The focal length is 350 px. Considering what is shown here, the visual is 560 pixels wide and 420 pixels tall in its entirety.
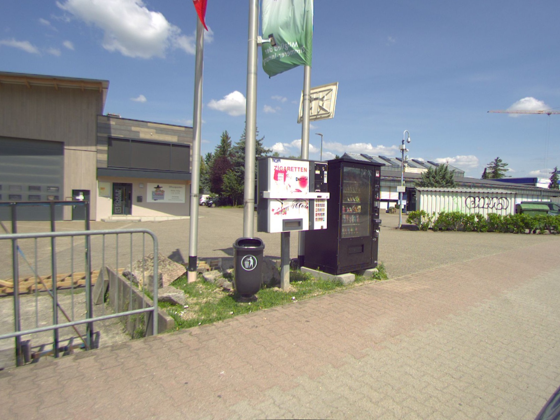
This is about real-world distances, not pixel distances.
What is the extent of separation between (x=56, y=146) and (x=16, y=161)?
2558 mm

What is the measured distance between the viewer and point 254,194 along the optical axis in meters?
4.82

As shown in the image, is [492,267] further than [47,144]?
No

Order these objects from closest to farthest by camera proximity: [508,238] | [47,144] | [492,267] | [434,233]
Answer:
[492,267] → [508,238] → [434,233] → [47,144]

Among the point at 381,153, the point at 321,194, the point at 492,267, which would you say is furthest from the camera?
the point at 381,153

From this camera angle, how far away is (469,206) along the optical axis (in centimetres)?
1729

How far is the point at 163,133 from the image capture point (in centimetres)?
2869

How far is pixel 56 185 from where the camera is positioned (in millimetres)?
25764

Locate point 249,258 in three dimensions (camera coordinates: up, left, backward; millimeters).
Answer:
(-1166, 761, -8803)

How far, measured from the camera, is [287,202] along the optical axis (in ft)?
16.3

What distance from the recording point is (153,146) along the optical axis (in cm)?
2838

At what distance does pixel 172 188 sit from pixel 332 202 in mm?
25579

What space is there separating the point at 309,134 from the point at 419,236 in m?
9.30

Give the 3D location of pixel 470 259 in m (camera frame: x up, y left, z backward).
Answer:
(-1.11, -4.44, -7.92)

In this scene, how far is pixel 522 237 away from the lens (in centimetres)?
1310

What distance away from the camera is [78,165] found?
2604 cm

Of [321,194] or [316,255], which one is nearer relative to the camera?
[321,194]

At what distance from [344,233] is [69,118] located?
1038 inches

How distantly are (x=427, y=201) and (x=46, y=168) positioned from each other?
25512mm

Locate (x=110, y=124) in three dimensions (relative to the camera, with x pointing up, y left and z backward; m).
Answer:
(6.20, 12.78, -26.81)

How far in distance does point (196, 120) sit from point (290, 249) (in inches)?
112

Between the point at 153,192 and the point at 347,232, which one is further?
the point at 153,192

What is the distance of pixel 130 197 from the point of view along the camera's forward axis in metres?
28.1
